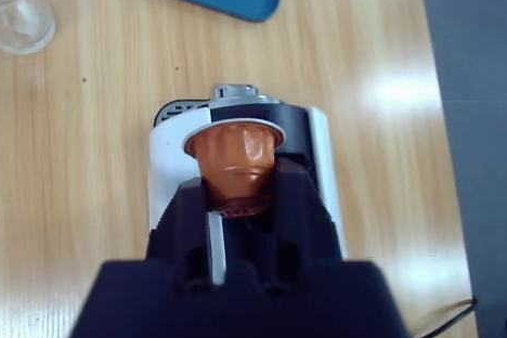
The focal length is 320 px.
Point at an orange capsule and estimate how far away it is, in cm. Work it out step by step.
Pixel: (233, 155)
Edges: (234, 121), (234, 217)
Span in pixels = 217 - 121 = 96 px
Physical span ≈ 3.2 cm
Distance from the camera = focal length * physical span / span in pixels = 320 * 3.2 / 96 = 10.7 cm
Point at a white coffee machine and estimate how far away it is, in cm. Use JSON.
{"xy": [168, 172], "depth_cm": 15.4}
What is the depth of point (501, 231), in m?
1.40
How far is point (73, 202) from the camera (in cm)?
32.2
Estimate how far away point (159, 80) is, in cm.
35.9
